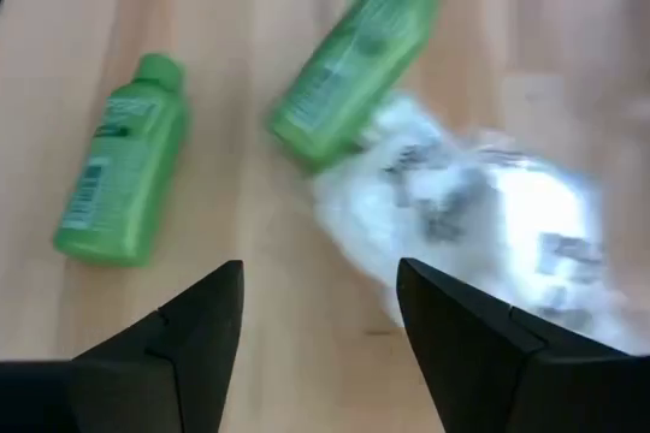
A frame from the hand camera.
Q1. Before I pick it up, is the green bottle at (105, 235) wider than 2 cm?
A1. Yep.

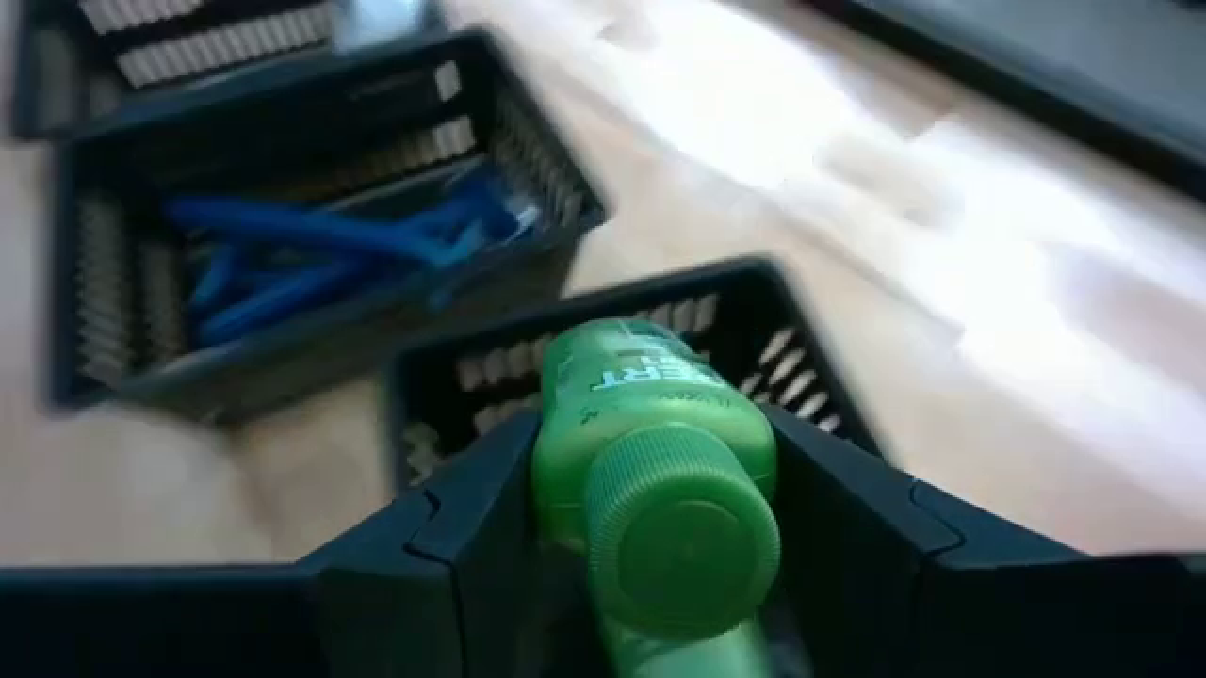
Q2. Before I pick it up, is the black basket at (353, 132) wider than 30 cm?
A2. Nope.

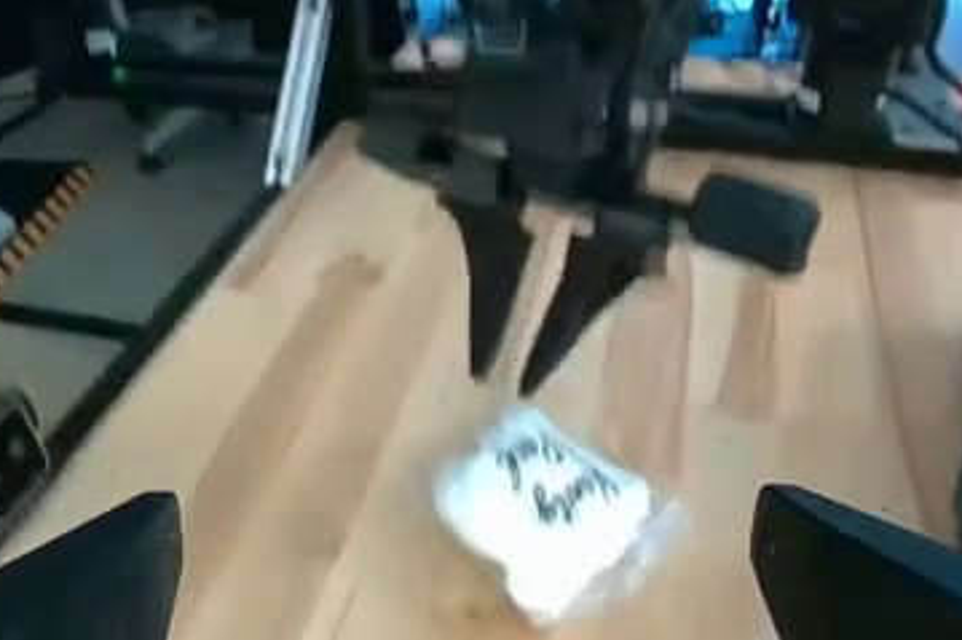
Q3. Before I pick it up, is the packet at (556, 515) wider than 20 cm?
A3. Nope.

